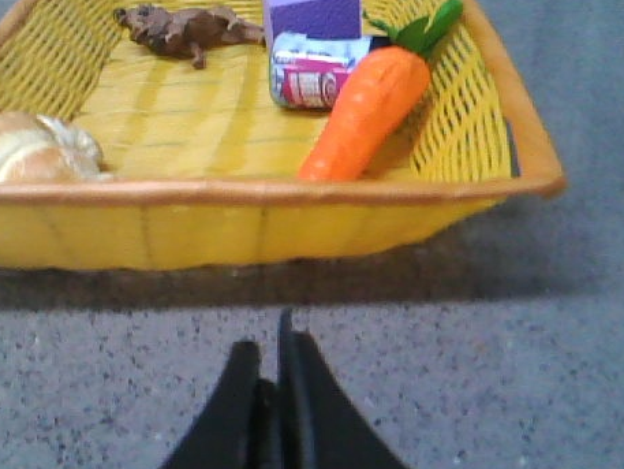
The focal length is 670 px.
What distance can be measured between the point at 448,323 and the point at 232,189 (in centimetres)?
10.3

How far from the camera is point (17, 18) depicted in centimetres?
42.7

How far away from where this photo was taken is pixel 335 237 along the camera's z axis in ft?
0.895

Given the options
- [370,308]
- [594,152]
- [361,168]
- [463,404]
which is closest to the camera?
[463,404]

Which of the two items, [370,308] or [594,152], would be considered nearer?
[370,308]

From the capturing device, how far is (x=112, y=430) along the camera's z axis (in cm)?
23.1

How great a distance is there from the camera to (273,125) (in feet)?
1.367

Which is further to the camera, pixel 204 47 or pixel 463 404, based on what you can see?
pixel 204 47

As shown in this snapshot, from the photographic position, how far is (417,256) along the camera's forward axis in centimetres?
31.0

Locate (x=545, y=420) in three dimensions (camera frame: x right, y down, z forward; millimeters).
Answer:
(77, 62, 236)

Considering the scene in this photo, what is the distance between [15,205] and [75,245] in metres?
0.034

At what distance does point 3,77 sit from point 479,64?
275 mm

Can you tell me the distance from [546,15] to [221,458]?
0.602m

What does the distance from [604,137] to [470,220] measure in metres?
0.126

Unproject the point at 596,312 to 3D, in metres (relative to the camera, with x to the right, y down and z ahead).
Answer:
(0.112, 0.031, 0.280)

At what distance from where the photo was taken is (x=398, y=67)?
34.7 centimetres

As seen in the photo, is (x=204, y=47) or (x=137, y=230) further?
(x=204, y=47)

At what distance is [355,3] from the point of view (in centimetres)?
43.2

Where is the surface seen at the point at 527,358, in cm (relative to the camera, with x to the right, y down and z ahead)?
(7.9, 4.6, 25.9)

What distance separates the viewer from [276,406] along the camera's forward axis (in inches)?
3.93

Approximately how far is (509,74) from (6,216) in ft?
0.739

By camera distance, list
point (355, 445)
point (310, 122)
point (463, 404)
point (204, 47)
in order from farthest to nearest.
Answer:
point (204, 47) → point (310, 122) → point (463, 404) → point (355, 445)

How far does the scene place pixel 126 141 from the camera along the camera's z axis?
40.1 cm
